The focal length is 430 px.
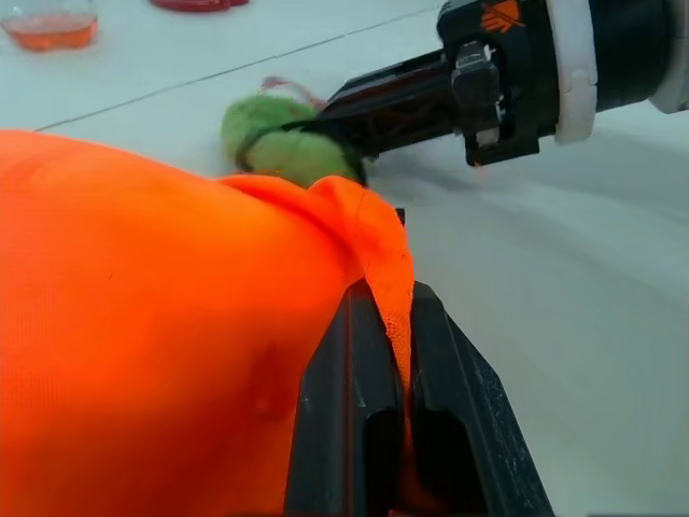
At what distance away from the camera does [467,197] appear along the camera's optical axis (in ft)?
0.63

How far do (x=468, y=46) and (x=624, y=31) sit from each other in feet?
0.16

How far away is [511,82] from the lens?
144 mm

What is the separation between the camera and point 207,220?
0.11m

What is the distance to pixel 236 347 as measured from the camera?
0.300ft

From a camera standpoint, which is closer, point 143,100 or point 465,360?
point 465,360

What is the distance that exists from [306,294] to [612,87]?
12.7 centimetres

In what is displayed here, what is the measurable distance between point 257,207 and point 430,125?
0.290 feet

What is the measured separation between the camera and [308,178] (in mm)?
150

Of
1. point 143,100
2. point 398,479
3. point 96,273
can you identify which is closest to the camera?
point 398,479

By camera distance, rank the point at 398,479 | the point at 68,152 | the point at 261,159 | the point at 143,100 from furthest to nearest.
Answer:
the point at 143,100 → the point at 261,159 → the point at 68,152 → the point at 398,479

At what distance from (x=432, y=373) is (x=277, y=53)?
1.000ft

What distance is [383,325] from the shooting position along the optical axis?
0.07m

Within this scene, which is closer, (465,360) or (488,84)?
(465,360)

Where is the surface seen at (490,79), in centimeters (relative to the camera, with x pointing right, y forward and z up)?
(4.7, 13.5, 5.8)

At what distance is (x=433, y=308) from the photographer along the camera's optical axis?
0.07 metres

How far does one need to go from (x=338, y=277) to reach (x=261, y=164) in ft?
0.26

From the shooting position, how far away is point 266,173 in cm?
16.1

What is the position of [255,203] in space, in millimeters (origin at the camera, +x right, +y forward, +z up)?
(-25, 120, 16)

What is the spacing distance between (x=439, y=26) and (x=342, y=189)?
77 mm

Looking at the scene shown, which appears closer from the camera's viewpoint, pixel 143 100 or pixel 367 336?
pixel 367 336

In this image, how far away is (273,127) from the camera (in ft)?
0.58

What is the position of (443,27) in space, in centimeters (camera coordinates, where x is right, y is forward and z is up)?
(3.4, 14.4, 8.0)
